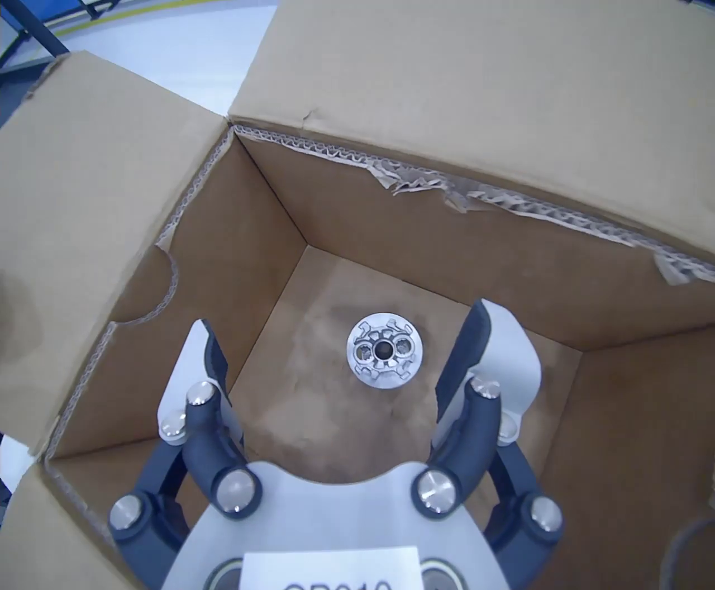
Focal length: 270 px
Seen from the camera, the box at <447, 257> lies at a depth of 19 cm.
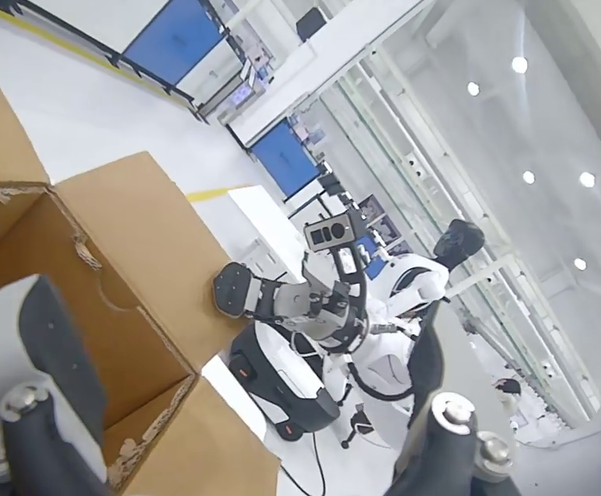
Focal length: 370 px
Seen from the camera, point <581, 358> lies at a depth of 654 cm.
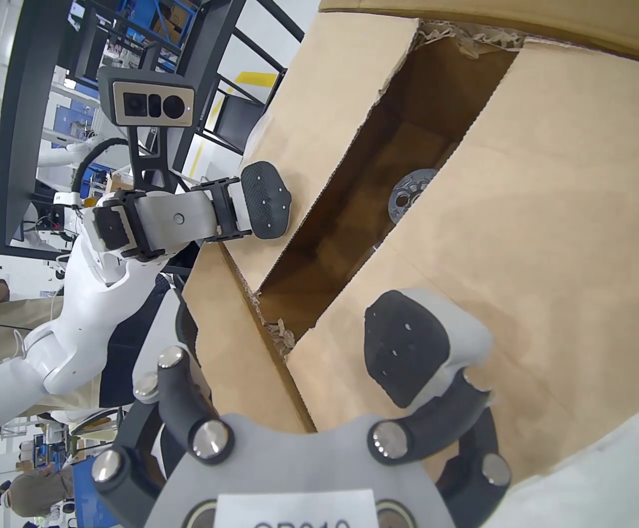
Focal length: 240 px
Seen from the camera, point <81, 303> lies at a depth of 30 cm.
